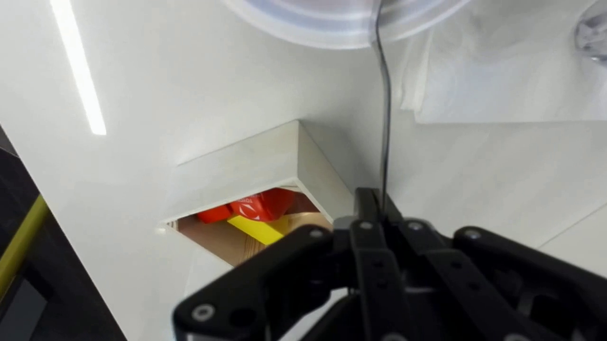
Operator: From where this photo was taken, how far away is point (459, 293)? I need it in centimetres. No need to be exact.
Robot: 9 cm, roughly.
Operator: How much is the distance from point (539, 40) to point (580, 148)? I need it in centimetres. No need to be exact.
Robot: ~14 cm
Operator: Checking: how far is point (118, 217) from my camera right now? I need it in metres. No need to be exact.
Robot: 0.40 m from the camera.
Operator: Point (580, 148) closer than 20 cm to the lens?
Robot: no
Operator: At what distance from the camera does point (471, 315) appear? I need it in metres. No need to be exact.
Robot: I'd say 0.08 m.
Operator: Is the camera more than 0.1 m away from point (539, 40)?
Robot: yes
